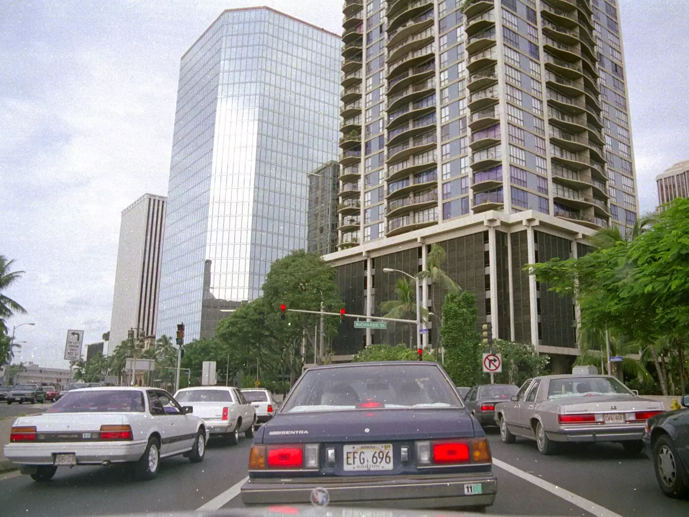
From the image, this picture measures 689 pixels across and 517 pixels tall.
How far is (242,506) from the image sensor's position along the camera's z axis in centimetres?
640

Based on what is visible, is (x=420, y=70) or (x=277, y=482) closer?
(x=277, y=482)

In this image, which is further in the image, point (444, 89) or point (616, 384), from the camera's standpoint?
point (444, 89)

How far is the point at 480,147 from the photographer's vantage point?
60.0 meters

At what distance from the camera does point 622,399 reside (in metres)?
10.3

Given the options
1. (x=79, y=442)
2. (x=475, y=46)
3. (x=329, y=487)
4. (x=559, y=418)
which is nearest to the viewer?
(x=329, y=487)

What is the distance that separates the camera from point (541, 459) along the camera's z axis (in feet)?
34.5

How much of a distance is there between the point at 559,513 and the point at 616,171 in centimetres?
7139

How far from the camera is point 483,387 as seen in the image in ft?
58.7

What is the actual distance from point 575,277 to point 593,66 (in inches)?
2359

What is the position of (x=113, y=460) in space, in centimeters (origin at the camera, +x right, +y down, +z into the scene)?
(-306, 268, 841)

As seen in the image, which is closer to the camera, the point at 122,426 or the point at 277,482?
the point at 277,482

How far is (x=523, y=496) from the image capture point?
7.00 meters

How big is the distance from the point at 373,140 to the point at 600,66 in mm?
28326

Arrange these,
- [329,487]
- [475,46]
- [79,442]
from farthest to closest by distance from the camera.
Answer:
[475,46]
[79,442]
[329,487]

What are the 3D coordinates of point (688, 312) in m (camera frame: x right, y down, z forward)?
(7.36, 1.17, 13.25)

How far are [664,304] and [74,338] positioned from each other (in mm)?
23343

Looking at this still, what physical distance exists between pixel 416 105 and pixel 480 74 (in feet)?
30.2

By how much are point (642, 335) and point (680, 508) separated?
1228cm

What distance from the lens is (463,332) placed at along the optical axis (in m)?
39.1

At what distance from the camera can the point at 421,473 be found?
4.37 meters

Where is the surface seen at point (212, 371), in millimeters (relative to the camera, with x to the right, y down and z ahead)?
(-7868, 6726, 37713)

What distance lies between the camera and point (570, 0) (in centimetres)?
6839
